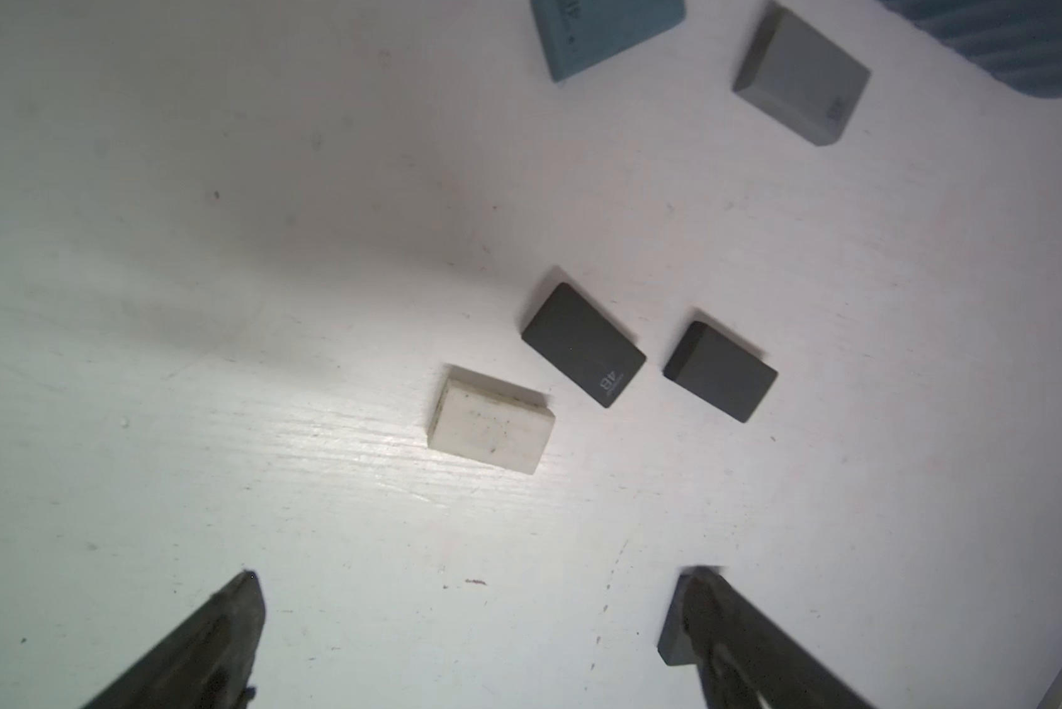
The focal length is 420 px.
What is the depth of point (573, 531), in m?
0.19
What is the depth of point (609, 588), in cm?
20.6
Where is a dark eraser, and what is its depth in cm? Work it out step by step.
Pixel: (572, 336)
Opposite edges: (541, 308), (628, 382)
Size in the image = sqrt((628 - 541)^2 + (382 - 308)^2) = 114 px
Real size: about 4.5 cm
Depth = focal length * real size / size in the image = 420 * 4.5 / 114 = 16.6 cm
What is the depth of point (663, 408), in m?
0.18
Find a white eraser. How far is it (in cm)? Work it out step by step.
Pixel: (492, 428)
Opposite edges: (435, 411), (544, 446)
Size in the image = sqrt((544 - 435)^2 + (446 - 411)^2) = 114 px
Real size: about 4.5 cm
Depth = focal length * real size / size in the image = 420 * 4.5 / 114 = 16.6 cm
